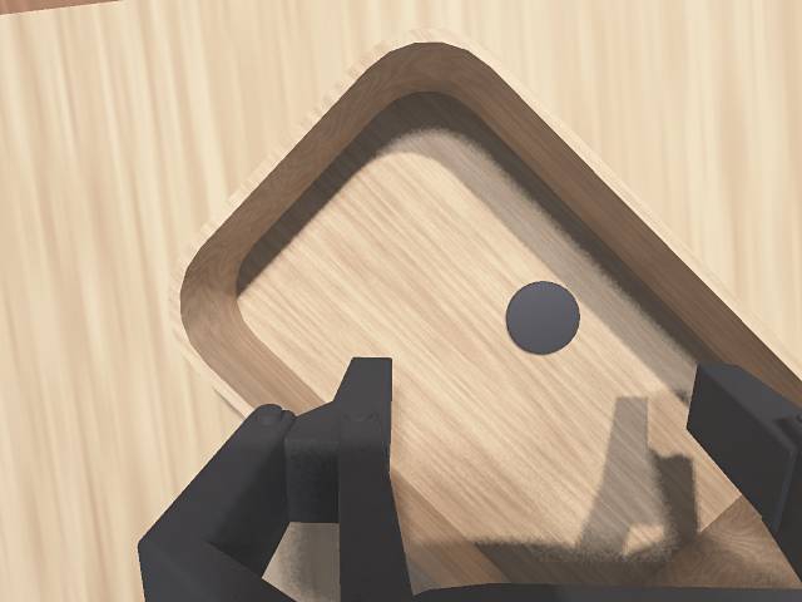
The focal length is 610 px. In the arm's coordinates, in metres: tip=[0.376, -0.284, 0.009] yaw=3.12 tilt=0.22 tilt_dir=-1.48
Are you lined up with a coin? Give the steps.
Coin: at (543, 317)
Where the gripper would land: (514, 361)
Gap right in the image ≈ 0.007 m
Gap up in the image ≈ 0.013 m
Image right, in the arm's axes = (cos(yaw), sin(yaw)) = (cos(3.12), sin(3.12)) = (-1.000, 0.022)
Image up, in the arm's axes = (-sin(yaw), cos(yaw)) = (-0.022, -1.000)
Move = gap right × image right + gap up × image up = 0.007 × (-1.000, 0.022) + 0.013 × (-0.022, -1.000) = (-0.007, -0.013) m
Target = tip + move = (0.376, -0.284) + (-0.007, -0.013) = (0.369, -0.297) m
Distance to move = √((-0.007)² + (-0.013)²) = 0.015 m
Lined up (within 0.02 m)? 0.015 < 0.02, so yes
